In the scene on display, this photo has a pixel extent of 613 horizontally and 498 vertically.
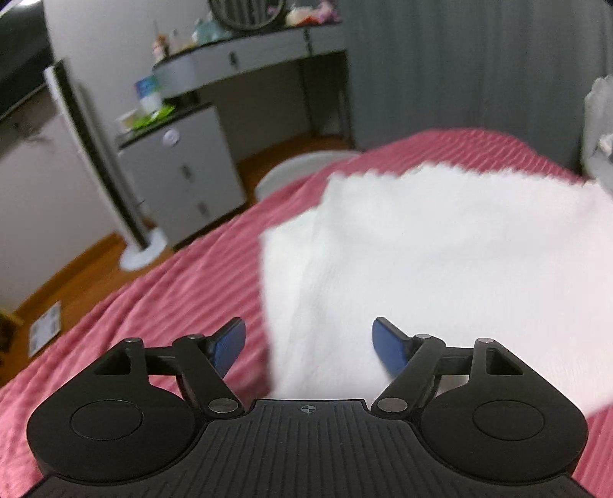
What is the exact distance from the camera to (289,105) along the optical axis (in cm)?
158.9

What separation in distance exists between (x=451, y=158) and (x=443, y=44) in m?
0.929

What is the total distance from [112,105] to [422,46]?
55.10 inches

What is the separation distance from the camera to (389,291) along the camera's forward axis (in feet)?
0.670

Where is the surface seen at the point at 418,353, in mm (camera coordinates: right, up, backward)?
(38, -34, -89)

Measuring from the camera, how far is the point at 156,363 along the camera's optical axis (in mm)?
84

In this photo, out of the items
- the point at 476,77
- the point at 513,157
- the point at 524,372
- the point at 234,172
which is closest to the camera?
the point at 524,372

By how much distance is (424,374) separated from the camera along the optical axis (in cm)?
7.5

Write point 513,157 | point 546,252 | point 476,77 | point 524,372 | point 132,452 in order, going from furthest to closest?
point 476,77, point 513,157, point 546,252, point 524,372, point 132,452

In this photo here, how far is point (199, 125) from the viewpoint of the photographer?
0.967 metres

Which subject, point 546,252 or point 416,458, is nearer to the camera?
point 416,458

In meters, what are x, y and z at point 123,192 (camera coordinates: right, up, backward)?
(-0.812, 0.279, -1.070)

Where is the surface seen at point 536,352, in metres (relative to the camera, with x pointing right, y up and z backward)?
(0.161, -0.068, -0.144)

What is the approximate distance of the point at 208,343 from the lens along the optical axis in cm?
10.4

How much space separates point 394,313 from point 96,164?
1.251 metres

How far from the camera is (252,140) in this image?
1.574 metres

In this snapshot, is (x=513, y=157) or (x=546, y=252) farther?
(x=513, y=157)

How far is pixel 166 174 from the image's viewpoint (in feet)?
3.256

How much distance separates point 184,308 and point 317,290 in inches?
4.86

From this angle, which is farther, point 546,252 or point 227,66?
point 227,66

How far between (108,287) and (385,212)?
52.43 inches

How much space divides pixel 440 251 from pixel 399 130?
1255 mm

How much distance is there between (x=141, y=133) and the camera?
2.820 feet
